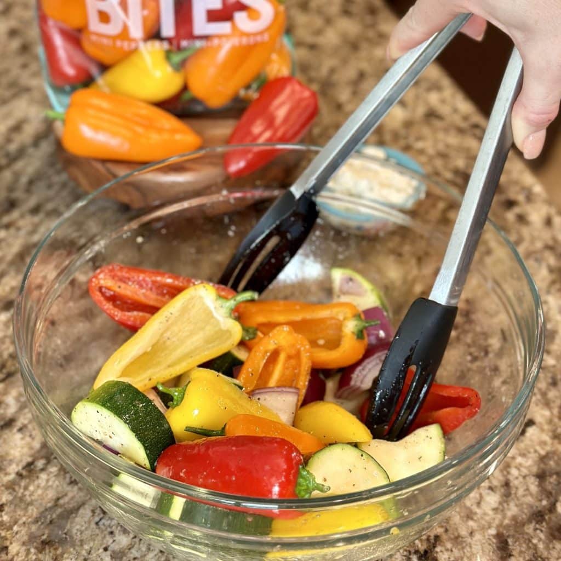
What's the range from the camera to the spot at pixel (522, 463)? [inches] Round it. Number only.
24
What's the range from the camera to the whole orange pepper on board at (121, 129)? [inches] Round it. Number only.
28
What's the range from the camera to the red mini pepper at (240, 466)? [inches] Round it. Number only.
20
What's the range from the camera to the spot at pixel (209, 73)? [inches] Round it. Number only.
29
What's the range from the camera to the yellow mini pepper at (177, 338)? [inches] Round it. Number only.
23
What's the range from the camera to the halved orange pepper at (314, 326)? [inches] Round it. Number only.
24
